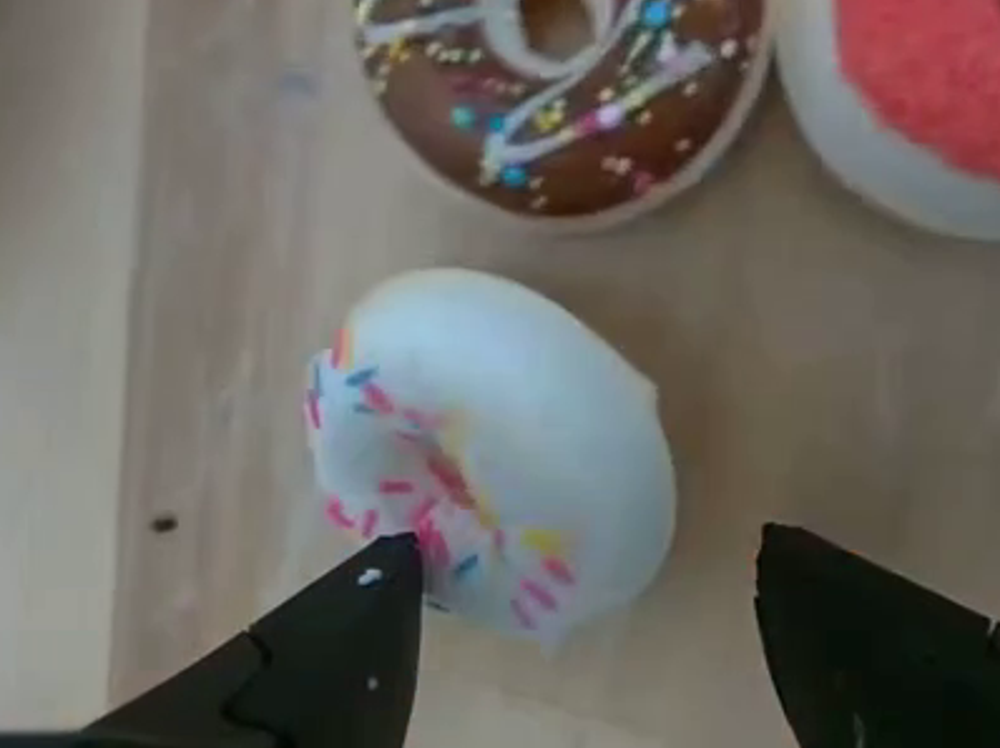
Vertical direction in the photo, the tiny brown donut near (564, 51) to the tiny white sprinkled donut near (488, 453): down.
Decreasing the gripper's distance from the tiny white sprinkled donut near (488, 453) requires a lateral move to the left.
